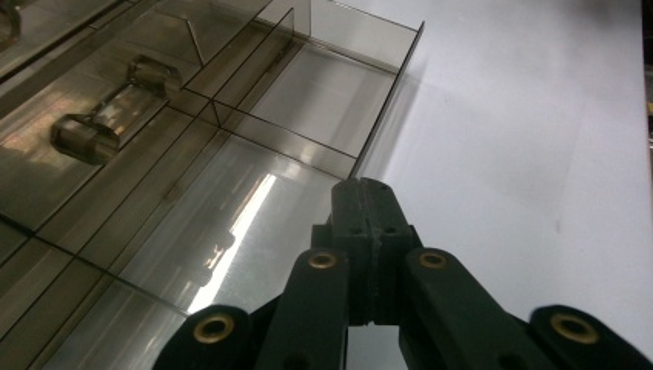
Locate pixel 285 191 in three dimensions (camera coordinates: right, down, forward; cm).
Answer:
(-1.7, 0.3, 14.0)

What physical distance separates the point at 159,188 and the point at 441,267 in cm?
11.6

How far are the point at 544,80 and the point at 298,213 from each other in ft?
0.52

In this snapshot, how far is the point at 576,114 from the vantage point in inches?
6.85

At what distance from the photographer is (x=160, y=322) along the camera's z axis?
0.367 feet

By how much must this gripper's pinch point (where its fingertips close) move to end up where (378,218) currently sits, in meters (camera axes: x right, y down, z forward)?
(0.003, 0.001, -0.032)

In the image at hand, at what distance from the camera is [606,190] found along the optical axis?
151 mm

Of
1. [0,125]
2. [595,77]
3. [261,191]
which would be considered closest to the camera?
[0,125]

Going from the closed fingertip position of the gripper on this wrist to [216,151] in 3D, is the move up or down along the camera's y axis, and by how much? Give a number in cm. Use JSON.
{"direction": "up", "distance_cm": 2.2}

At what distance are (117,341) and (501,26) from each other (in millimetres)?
255

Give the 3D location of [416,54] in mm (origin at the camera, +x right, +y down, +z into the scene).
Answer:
(51, -74, 190)

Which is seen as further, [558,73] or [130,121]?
[558,73]

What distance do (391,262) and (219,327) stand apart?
38 mm

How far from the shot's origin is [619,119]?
174 millimetres

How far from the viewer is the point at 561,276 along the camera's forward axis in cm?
12.9

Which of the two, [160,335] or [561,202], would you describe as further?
[561,202]

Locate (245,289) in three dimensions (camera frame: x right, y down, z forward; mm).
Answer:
(-29, 37, 119)

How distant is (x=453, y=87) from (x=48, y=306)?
0.20m

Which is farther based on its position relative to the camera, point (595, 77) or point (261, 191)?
point (595, 77)

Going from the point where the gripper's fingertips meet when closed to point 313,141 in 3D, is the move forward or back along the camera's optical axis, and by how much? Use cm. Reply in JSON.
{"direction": "forward", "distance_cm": 4.1}

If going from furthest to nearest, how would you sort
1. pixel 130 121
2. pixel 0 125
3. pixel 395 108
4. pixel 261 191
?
pixel 395 108 > pixel 261 191 > pixel 130 121 > pixel 0 125

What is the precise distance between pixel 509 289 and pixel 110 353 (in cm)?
14.0

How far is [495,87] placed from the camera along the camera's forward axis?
181mm

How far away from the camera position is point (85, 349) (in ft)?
0.35

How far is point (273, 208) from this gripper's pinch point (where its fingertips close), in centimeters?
3.8

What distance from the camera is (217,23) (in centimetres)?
12.0

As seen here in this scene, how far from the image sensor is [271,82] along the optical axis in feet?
0.56
